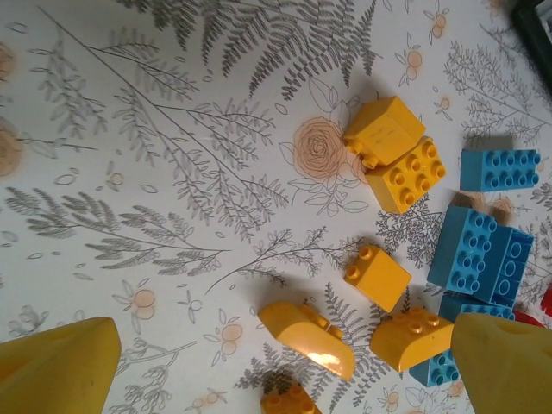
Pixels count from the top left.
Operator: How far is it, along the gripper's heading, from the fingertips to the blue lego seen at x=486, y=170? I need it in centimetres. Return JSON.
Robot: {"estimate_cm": 17.1}
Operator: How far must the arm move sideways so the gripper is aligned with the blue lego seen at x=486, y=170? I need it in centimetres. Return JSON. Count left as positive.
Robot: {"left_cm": -15.5}
